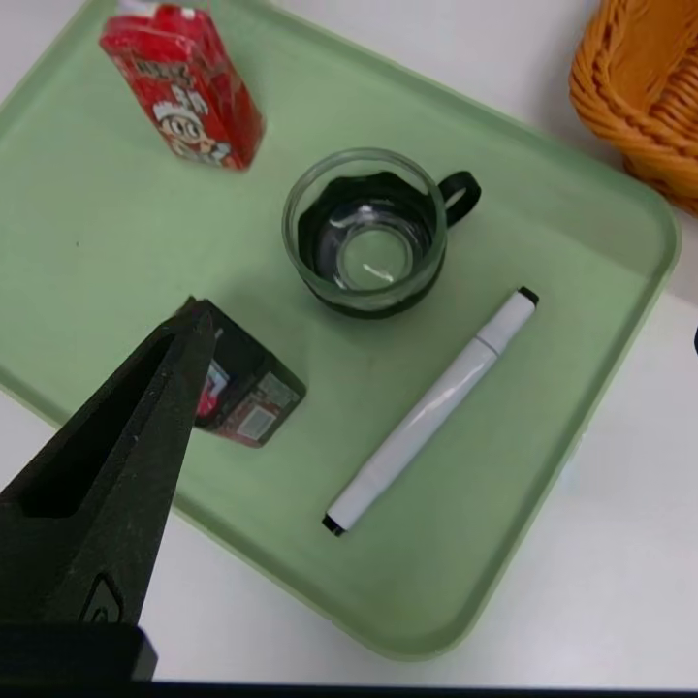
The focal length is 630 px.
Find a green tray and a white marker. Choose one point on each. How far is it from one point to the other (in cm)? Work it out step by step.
Green tray: pixel (68, 231), depth: about 35.8 cm
White marker: pixel (421, 423), depth: about 30.4 cm
Gap across the image: about 22.5 cm
Depth gap = 35.8 - 30.4 = 5.4 cm
Total distance = sqrt(gap across the image^2 + depth gap^2) = sqrt(22.5^2 + 5.4^2) = 23.1 cm
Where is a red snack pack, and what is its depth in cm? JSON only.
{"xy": [163, 47], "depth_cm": 27.7}
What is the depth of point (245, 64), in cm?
37.8
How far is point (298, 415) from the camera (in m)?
0.32
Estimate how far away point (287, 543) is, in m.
0.31
